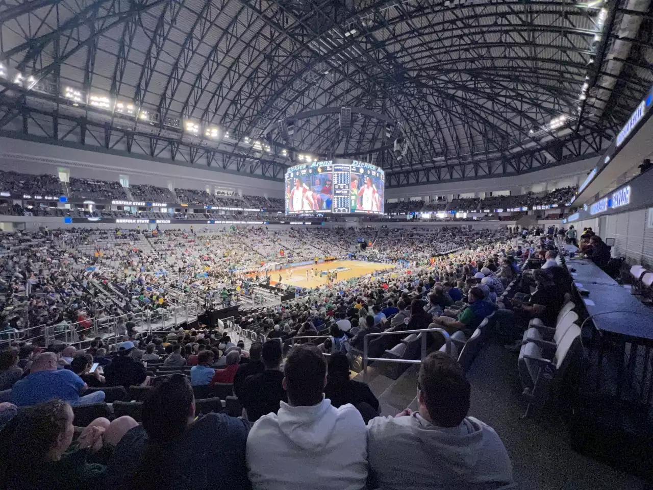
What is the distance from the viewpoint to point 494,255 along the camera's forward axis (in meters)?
15.6

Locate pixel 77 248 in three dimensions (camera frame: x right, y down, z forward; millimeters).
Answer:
(-24934, 332, 28844)

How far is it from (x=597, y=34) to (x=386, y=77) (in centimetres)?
1806

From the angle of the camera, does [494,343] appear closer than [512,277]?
Yes

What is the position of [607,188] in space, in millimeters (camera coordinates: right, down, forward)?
(16732, -3359, 17141)

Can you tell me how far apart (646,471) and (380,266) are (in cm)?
3833

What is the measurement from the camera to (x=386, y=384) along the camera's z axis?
458cm

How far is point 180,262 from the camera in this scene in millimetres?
32625

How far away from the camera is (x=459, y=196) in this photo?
180ft

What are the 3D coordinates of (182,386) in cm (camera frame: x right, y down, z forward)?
(-82, 80, 164)

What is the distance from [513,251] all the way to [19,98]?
3808 cm

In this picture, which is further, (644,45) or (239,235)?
(239,235)

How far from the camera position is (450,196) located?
2203 inches

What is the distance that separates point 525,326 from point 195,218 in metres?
44.9

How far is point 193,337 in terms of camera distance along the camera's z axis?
944cm

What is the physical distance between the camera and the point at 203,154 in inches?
1740

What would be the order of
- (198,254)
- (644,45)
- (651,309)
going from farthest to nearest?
(198,254) → (644,45) → (651,309)

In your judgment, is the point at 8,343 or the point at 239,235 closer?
the point at 8,343

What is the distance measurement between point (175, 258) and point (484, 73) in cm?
3713

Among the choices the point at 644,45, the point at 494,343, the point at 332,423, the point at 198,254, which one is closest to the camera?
the point at 332,423

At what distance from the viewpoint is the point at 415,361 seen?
3.84 m

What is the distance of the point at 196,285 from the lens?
70.0ft

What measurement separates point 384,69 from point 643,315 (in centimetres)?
2914
